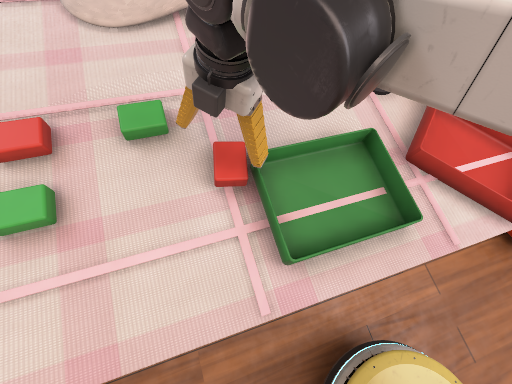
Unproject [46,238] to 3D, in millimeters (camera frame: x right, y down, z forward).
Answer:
(-327, 73, 413)

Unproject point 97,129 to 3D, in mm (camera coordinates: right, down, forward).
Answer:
(-297, -117, 495)

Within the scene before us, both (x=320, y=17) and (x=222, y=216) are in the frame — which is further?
(x=222, y=216)

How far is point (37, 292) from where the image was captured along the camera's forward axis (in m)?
0.38

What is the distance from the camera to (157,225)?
1.459ft

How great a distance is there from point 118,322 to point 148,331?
4.5 centimetres

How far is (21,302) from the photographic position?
0.38m

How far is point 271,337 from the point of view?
962 millimetres

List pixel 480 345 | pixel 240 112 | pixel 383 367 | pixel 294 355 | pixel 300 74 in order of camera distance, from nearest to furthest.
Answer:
pixel 300 74 < pixel 240 112 < pixel 383 367 < pixel 294 355 < pixel 480 345

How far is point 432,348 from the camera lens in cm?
102.7

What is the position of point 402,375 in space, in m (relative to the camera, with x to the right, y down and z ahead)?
(0.405, 0.507, 0.730)

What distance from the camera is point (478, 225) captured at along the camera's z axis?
53.5cm

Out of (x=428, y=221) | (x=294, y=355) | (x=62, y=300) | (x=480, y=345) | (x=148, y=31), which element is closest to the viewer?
(x=62, y=300)

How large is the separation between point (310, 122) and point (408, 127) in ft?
0.77

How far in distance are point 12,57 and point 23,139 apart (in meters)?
0.23

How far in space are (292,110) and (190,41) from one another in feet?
1.77

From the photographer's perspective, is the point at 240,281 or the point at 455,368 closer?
the point at 240,281

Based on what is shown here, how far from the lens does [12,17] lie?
0.57m

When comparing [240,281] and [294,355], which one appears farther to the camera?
[294,355]

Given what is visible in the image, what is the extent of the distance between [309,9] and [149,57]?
0.55 metres

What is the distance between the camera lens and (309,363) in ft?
3.11

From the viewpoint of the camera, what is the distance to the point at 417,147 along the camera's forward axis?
535 mm

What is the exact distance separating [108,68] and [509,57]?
0.63 metres
